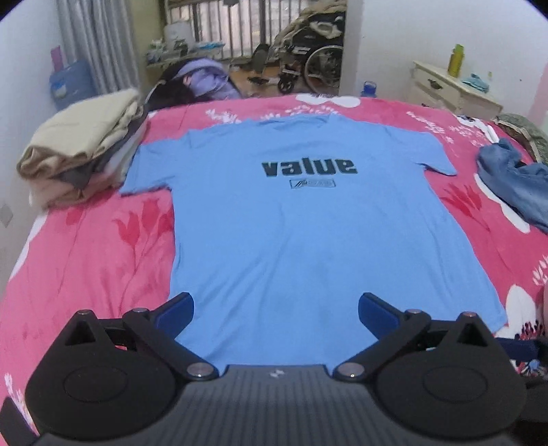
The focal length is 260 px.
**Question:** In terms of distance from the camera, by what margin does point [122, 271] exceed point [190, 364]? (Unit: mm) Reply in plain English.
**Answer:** Roughly 244 millimeters farther from the camera.

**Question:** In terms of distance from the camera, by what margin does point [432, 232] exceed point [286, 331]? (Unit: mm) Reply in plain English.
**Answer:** Roughly 85 millimeters farther from the camera.

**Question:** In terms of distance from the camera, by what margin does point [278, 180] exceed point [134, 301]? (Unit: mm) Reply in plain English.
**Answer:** Roughly 140 millimeters farther from the camera.

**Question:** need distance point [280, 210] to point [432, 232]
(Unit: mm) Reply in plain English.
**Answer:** About 240 millimeters.

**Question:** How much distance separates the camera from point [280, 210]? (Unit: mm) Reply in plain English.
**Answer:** Approximately 373 millimeters.

